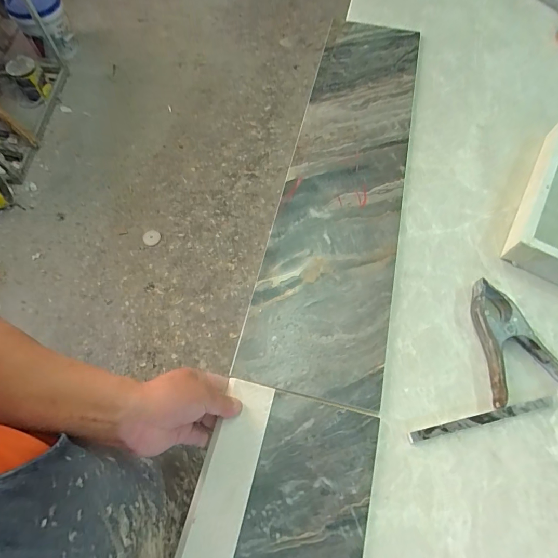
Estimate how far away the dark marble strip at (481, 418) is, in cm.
43.8
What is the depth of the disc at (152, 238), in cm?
154.8
